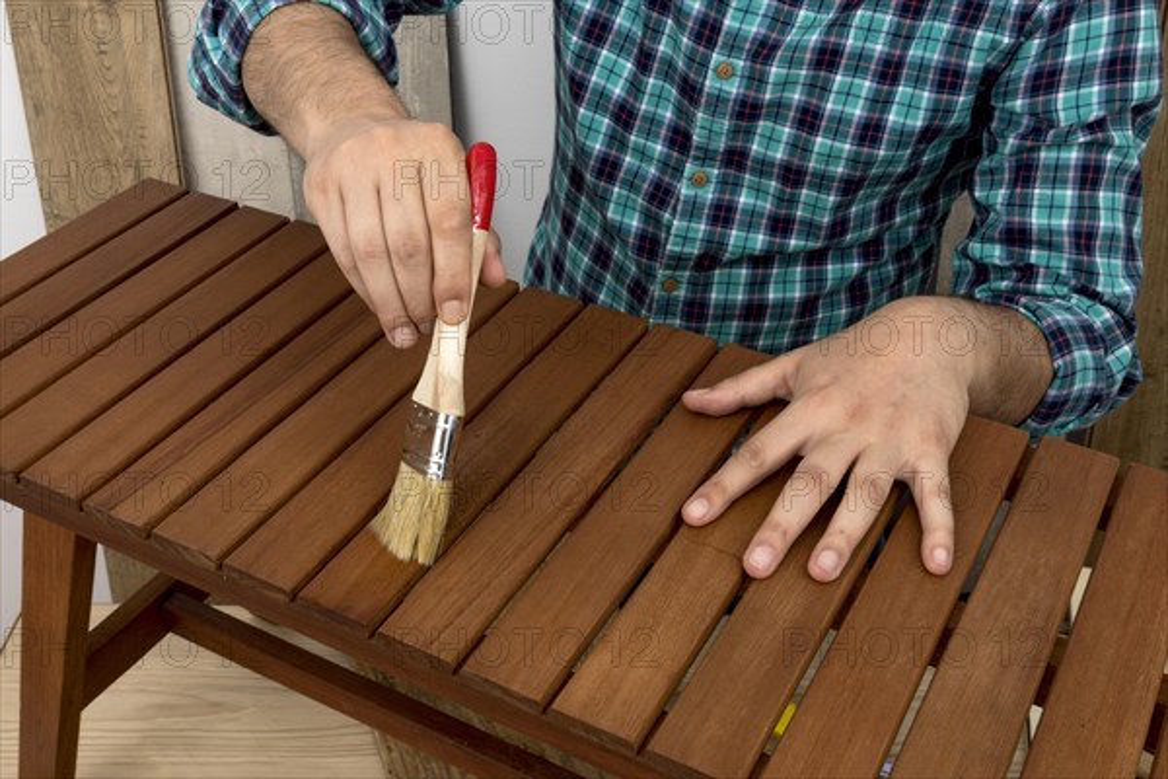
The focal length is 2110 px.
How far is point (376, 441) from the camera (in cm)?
125.2
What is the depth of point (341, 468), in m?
1.232
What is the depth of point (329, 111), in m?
1.293
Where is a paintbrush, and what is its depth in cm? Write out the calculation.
Location: (437, 409)
Opposite edges: (405, 557), (487, 145)
Apparent span = √((487 − 405)² + (557 − 145)²) = 420 px
Actual span ≈ 23.2 cm
Depth = focal length × actual span / apparent span = 2110 × 23.2 / 420 = 116.6 cm
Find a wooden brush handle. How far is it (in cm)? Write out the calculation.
Location: (456, 335)
Opposite edges: (438, 411), (489, 145)
Apparent span = √((489 − 438)² + (411 − 145)²) = 271 px
Actual span ≈ 14.9 cm
Depth = focal length × actual span / apparent span = 2110 × 14.9 / 271 = 116.0 cm
